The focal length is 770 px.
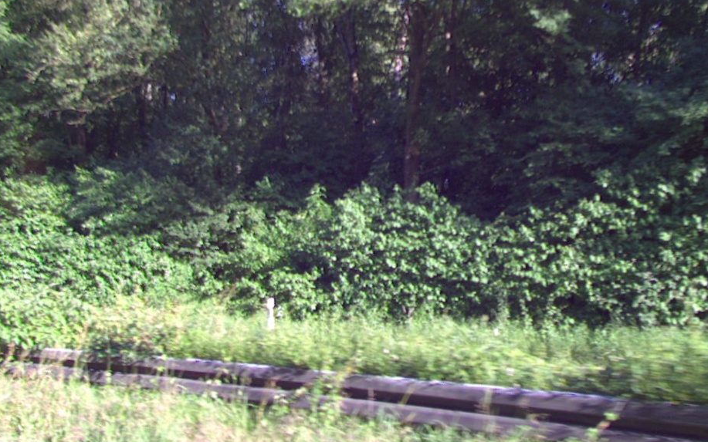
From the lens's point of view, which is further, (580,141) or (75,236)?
(75,236)

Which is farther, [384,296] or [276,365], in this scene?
[384,296]

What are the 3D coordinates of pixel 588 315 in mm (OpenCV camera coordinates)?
(4799, 1873, 15634)

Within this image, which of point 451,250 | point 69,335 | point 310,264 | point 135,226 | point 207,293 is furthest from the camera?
point 135,226

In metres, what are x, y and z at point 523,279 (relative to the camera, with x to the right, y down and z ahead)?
(3.75, 1.26, 16.91)

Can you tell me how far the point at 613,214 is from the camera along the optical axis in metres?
15.7

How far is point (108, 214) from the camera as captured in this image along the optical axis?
2601cm

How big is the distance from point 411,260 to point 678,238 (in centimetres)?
630

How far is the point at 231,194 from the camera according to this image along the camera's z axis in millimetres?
24254

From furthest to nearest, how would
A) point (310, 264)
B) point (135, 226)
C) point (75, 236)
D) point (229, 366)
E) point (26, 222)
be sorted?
point (75, 236)
point (26, 222)
point (135, 226)
point (310, 264)
point (229, 366)

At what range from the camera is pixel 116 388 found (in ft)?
26.4

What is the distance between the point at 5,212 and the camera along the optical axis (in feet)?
92.6

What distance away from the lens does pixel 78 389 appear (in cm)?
824

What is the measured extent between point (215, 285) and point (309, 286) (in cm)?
383

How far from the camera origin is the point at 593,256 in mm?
15660

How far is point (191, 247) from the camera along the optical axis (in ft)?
80.3

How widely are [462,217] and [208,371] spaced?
41.6ft

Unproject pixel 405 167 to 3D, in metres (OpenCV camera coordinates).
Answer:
(1.63, -1.61, 24.50)

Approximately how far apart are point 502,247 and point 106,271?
13298mm

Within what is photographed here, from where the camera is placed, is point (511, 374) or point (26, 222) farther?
point (26, 222)

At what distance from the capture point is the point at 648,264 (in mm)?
14819

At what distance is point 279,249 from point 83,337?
14562 mm

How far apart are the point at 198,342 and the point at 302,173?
1843cm
